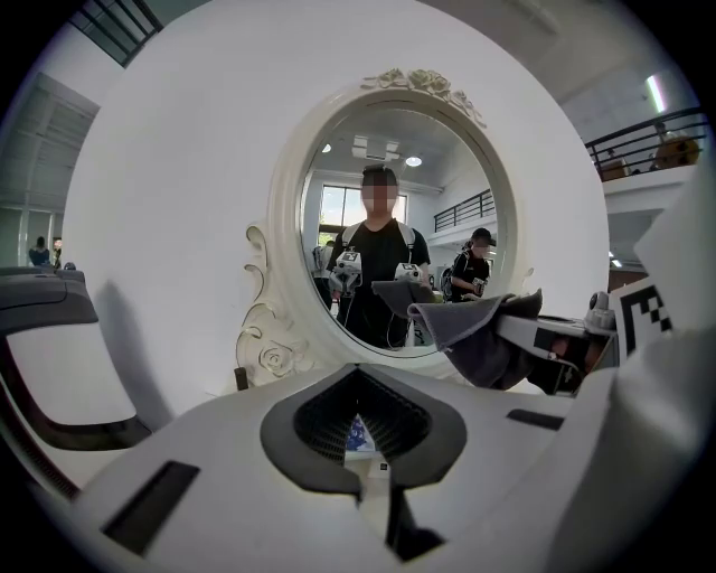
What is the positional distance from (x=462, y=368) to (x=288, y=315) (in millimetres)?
257

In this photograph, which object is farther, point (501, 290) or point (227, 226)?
point (501, 290)

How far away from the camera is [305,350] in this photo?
27.3cm

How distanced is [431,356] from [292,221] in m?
0.364

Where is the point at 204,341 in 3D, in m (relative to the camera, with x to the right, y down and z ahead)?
(-0.319, 0.119, 0.270)

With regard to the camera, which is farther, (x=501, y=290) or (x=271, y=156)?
(x=501, y=290)

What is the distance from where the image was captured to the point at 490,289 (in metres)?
0.331

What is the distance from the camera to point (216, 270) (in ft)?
0.835

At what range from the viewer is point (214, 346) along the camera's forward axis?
0.890 ft

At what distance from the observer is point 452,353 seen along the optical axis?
15.8 cm

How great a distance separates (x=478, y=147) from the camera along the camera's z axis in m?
0.282

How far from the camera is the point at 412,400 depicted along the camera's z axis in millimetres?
64

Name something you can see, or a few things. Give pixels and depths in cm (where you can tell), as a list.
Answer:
- cloth (481, 331): 15.3 cm
- mirror (392, 224)

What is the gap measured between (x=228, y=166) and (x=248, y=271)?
207 mm

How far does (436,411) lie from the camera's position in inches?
2.15

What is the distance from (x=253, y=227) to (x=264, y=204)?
0.149 ft

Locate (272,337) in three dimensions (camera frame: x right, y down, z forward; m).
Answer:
(-0.146, 0.091, 0.266)
